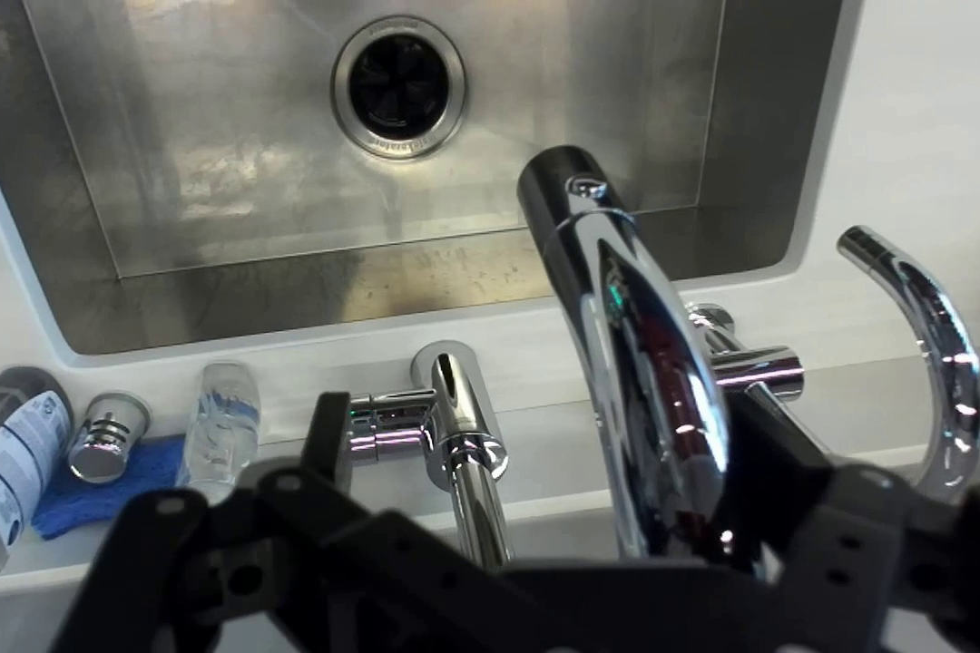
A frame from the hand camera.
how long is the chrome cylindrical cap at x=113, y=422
close to 6.9 centimeters
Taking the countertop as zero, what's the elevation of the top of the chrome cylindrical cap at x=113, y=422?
It reaches 5.7 centimeters.
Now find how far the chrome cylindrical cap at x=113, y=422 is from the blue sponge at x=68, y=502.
That's roughly 6.2 centimeters.
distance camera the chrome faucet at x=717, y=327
Estimated at 51.3 centimeters.
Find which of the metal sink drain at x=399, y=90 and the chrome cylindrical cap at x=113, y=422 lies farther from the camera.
The more distant is the metal sink drain.
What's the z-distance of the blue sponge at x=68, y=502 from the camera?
Roughly 46.5 centimeters from the viewpoint.
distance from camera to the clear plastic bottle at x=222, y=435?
Looks like 45.3 centimeters.
